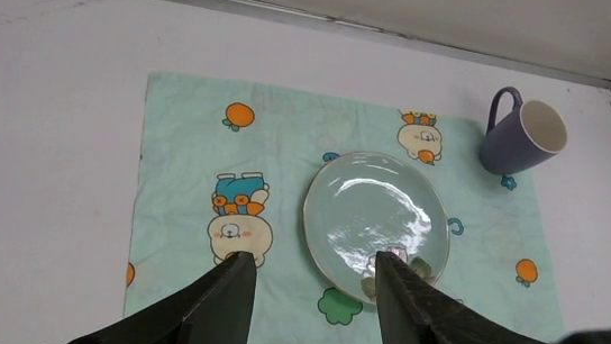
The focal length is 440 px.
How far apart are the fingertips and the plate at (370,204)? Use a full sentence.
Right now, the plate is 419 mm from the gripper tips.

Would a 500 mm advance of the TCP along its approach vector fall short of the placemat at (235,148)?
No.

how much to nudge the hand left or right for the placemat
Use a full sentence.
The left/right displacement of the placemat relative to the tool tip is 108 mm left.

